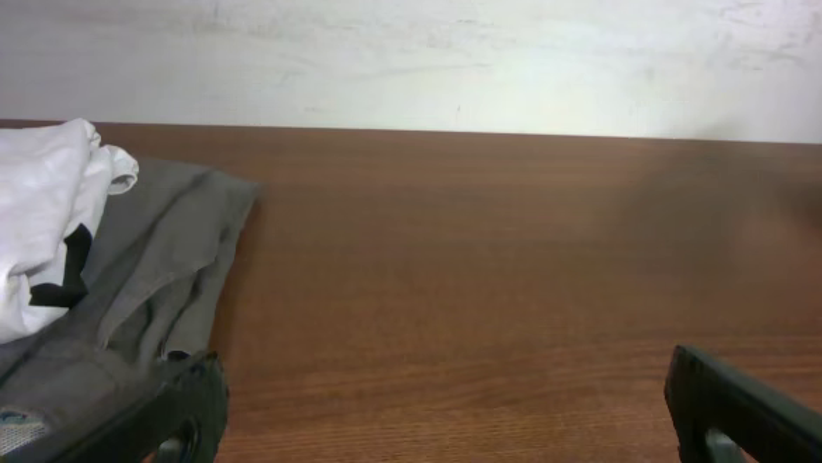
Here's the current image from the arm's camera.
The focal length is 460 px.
1. From the white garment at (61, 173), is the gripper toward the left or right edge of the image?
right
2. Should the robot move its gripper left or right to get away from the grey garment at (163, 246)?
right
3. On screen, is the grey garment at (163, 246) positioned down or up compared with the white garment at (61, 173)?
down
4. Advancing 120 mm: do the gripper fingertips pass the white garment at (61, 173)? Yes or no?
no
